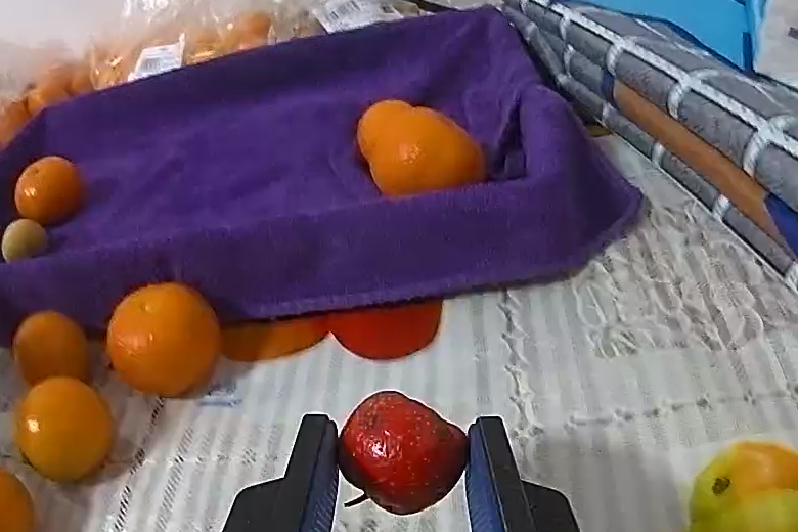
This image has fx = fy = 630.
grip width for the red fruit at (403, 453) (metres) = 0.023
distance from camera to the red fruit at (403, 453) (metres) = 0.109
